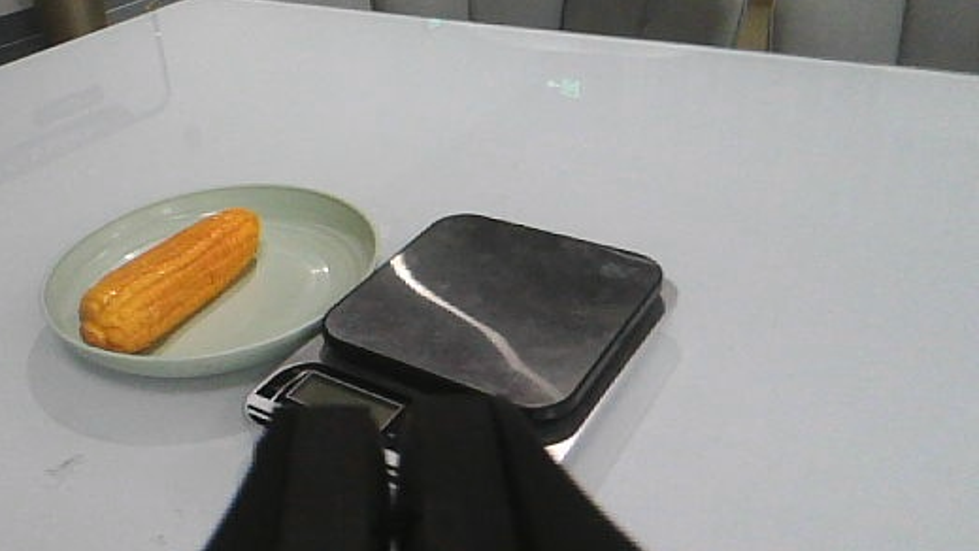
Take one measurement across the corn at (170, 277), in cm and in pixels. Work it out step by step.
Real span ~ 4.4 cm
Edges: (150, 249), (195, 312)
Span in pixels = sqrt((195 - 150)**2 + (312 - 249)**2) = 77 px
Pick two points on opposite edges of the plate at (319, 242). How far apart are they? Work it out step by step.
Real span ~ 19.1 cm
Edges: (46, 315), (376, 249)
Span in pixels = sqrt((376 - 46)**2 + (315 - 249)**2) = 337 px
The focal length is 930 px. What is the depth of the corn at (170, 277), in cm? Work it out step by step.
Distance from the camera = focal length * real span / span in pixels = 930 * 4.4 / 77 = 53.1 cm
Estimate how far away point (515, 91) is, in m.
0.825
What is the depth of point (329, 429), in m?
0.109
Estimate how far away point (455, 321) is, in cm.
45.6
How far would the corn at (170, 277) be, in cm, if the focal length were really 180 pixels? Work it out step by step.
Distance from the camera = focal length * real span / span in pixels = 180 * 4.4 / 77 = 10.3 cm
